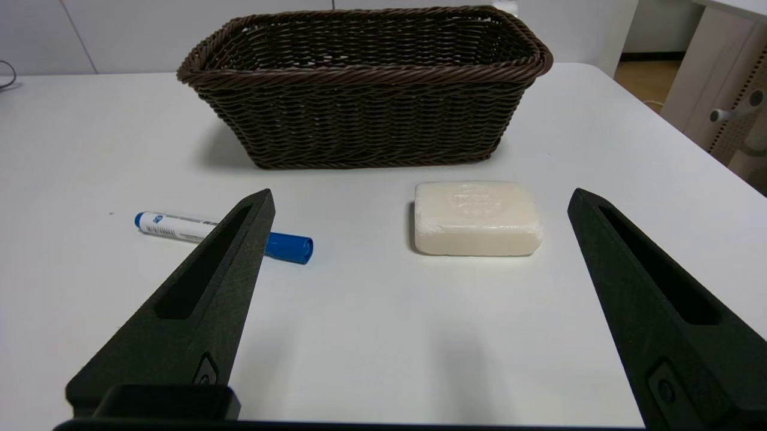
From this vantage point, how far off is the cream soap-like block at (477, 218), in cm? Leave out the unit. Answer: 26.6
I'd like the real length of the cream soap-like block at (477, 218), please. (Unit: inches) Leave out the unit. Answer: 3.4
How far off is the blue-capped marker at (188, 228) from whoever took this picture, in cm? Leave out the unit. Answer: 29.0
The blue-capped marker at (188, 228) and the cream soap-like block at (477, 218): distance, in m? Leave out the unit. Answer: 0.211
